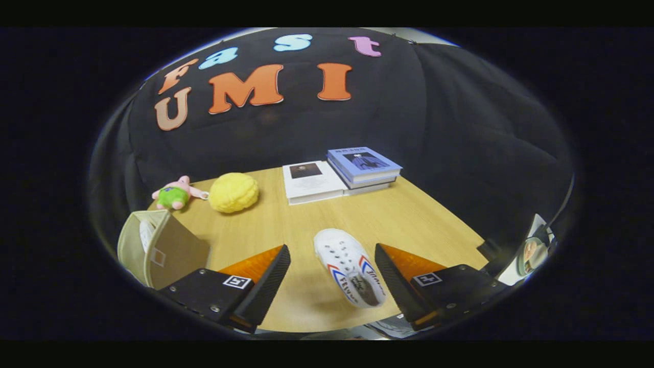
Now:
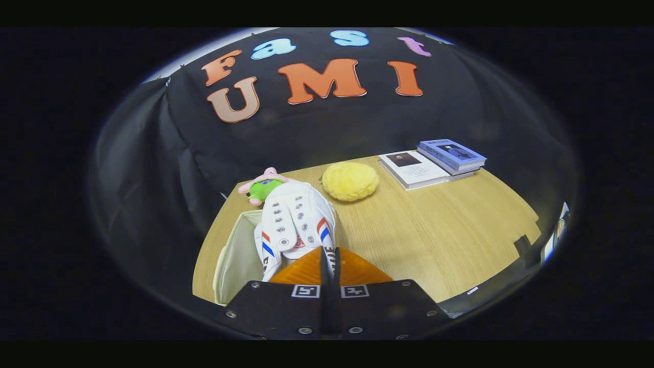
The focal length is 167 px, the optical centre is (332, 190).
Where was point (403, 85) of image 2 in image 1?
[328, 88]
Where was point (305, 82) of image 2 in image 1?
[226, 91]
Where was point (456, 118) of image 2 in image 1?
[392, 125]
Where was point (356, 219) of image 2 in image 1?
[226, 232]
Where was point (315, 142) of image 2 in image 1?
[231, 151]
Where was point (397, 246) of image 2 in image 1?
hidden
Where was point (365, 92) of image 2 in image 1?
[281, 98]
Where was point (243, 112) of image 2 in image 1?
[175, 121]
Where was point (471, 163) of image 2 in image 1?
[375, 174]
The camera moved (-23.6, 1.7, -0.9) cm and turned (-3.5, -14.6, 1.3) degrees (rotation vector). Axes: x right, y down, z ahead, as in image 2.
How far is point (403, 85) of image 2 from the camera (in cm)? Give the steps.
Same point in image 1: (328, 88)
Lens distortion: too large to triangulate
Depth ≈ 64.1 cm
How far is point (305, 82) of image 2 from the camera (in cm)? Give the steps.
Same point in image 1: (226, 91)
Lens distortion: too large to triangulate
Depth ≈ 62.4 cm
